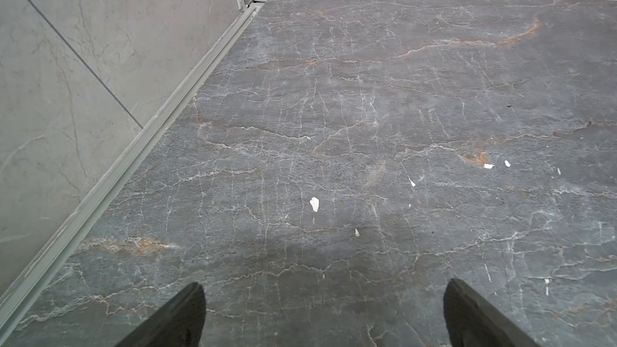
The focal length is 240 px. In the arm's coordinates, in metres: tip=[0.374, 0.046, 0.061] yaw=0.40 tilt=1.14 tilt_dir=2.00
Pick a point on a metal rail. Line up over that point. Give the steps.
Metal rail: at (127, 164)
Going straight down, the gripper lands at: (326, 321)
Offset right in the picture: about -0.217 m
Offset up in the picture: about 0.145 m
Picture right, in the arm's axes = (cos(yaw), sin(yaw)) = (cos(0.40), sin(0.40)) = (0.921, 0.389)
Picture up, in the arm's axes = (-sin(yaw), cos(yaw)) = (-0.389, 0.921)
Move = offset right * picture right + offset up * picture up = -0.217 * (0.921, 0.389) + 0.145 * (-0.389, 0.921) = (-0.256, 0.049) m
Goal = tip + move = (0.374, 0.046) + (-0.256, 0.049) = (0.118, 0.095) m
Distance to move = sqrt((-0.256)^2 + 0.049^2) = 0.261 m
Lined up before the move (within 0.02 m)? 0.261 >= 0.02, so no
